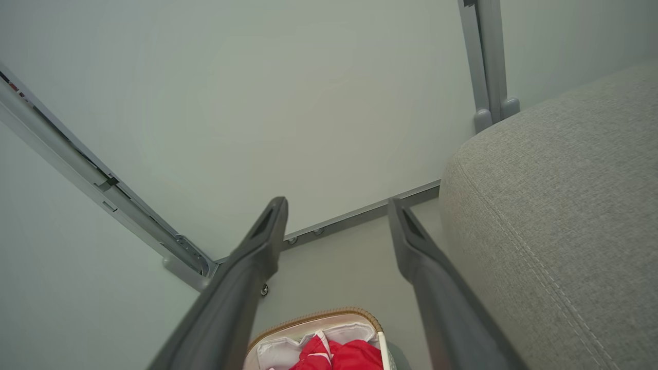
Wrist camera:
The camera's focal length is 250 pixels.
In this image, the depth of point (175,124) is roughly 24 inches.
The range offset of point (255,154) beyond the clothing at (342,357) is 9 inches.
Point (517,278) sits 9 inches from the camera.
When point (72,79) and the seat at (560,205) are compared by camera distance, the farther is point (72,79).
